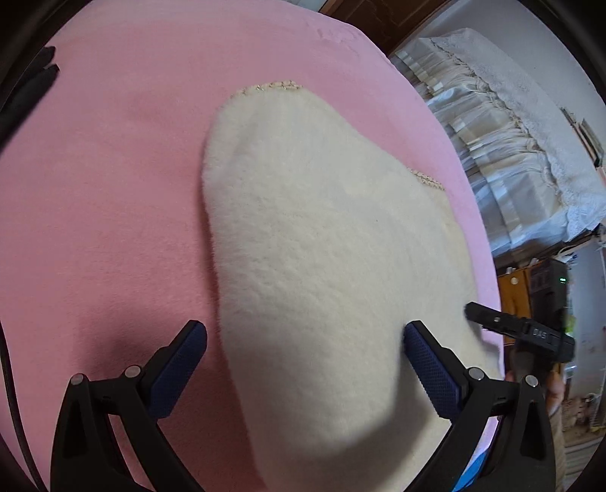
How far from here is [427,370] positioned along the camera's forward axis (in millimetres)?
84

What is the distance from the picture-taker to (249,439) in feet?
0.384

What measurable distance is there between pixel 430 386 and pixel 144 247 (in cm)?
17.6

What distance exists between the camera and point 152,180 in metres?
0.140

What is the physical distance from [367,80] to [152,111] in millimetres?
451

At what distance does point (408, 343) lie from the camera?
0.110 meters

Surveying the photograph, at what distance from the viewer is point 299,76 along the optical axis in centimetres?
27.5

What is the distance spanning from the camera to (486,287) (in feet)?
1.177

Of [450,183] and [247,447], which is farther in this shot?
[450,183]

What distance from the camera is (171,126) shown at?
158 mm

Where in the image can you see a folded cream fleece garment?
[326,273]

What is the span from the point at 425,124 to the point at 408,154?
9.31 inches

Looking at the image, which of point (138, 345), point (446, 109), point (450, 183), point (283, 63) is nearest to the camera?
point (138, 345)

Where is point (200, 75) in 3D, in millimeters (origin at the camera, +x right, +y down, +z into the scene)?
(-120, -214, 193)

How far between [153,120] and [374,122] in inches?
12.26

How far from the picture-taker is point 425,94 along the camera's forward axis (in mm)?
930

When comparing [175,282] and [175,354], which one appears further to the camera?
[175,282]

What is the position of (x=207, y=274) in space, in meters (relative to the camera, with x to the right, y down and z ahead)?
(-0.061, 0.011, 0.142)

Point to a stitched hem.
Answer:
(273,86)

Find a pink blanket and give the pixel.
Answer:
[106, 197]
